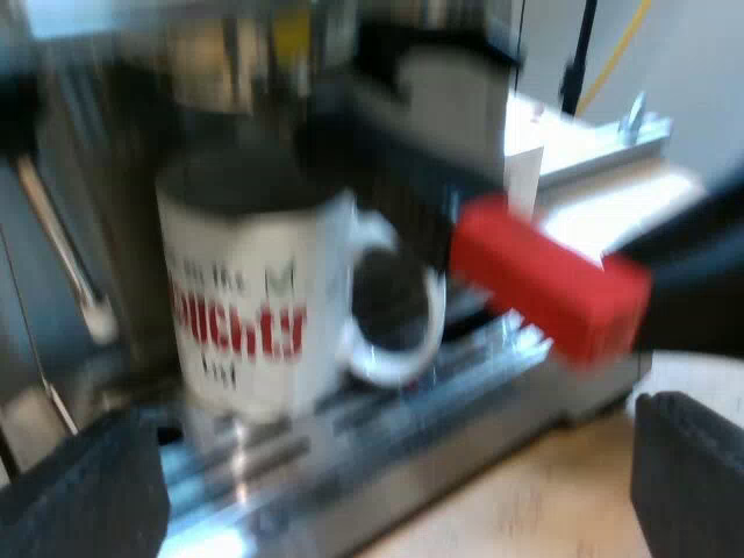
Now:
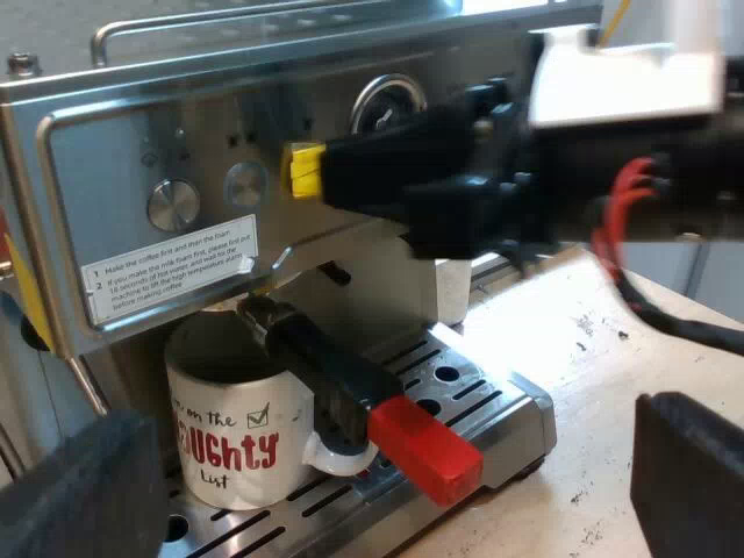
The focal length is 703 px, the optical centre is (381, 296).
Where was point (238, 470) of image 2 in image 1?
[252, 357]
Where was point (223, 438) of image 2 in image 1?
[232, 307]
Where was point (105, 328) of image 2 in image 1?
[35, 37]
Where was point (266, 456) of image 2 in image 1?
[289, 340]
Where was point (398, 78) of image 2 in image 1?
out of view
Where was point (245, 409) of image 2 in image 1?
[263, 262]
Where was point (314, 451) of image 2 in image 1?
[351, 343]
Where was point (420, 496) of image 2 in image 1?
[482, 419]
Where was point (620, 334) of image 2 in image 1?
hidden
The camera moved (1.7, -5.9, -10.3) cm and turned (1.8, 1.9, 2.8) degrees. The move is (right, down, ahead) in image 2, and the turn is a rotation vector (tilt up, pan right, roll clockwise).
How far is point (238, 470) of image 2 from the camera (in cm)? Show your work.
Match in image 1: (252, 357)
Lens distortion: small
Corrected for the turn = (252, 357) rotated by (-1.8, -1.9, -2.8) degrees = (231, 387)
Shift in y = 387 - 470 = -83 px
Pixels from centre = 387 - 296 = 91 px
Depth = (focal length · move down - pixels from centre · move ahead) / shift = (703 · (-5.9) - 91 · (-10.3)) / (-83) = (-4147.7 - (-937.3)) / (-83) = -3210.4 / (-83) = 38.7 cm
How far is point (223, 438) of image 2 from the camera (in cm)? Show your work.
Match in image 1: (232, 307)
Lens distortion: small
Corrected for the turn = (232, 307) rotated by (-1.8, -1.9, -2.8) degrees = (209, 337)
Shift in y = 337 - 438 = -101 px
Pixels from centre = 337 - 296 = 41 px
Depth = (focal length · move down - pixels from centre · move ahead) / shift = (703 · (-5.9) - 41 · (-10.3)) / (-101) = (-4147.7 - (-422.3)) / (-101) = -3725.4 / (-101) = 36.9 cm
